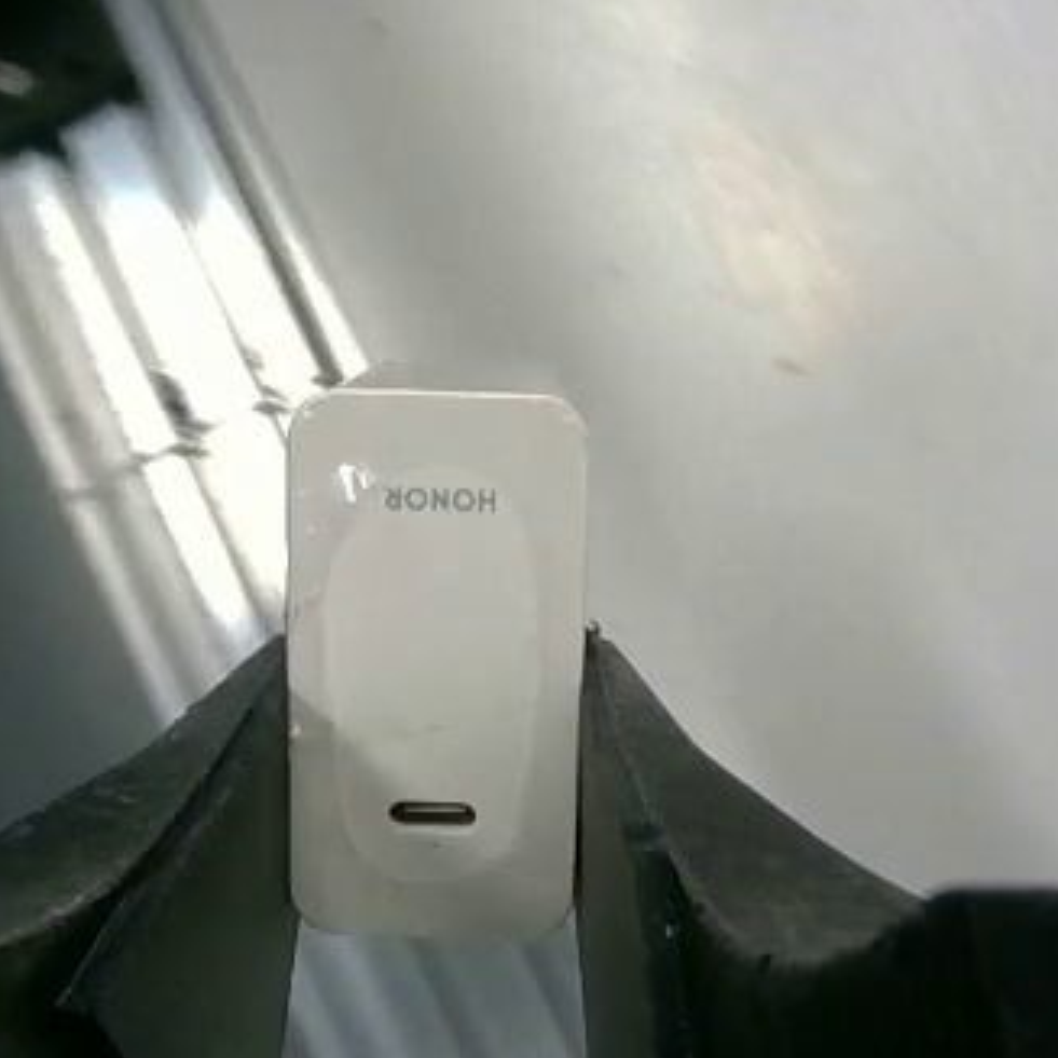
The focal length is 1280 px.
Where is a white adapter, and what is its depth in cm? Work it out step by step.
Location: (435, 499)
Edges: (436, 389), (436, 933)
Apparent span = 933 - 389 = 544 px
Real span ≈ 5.4 cm
Distance = focal length × real span / apparent span = 1280 × 5.4 / 544 = 12.7 cm
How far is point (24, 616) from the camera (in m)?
0.393
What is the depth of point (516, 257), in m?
0.378
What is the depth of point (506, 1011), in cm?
36.5
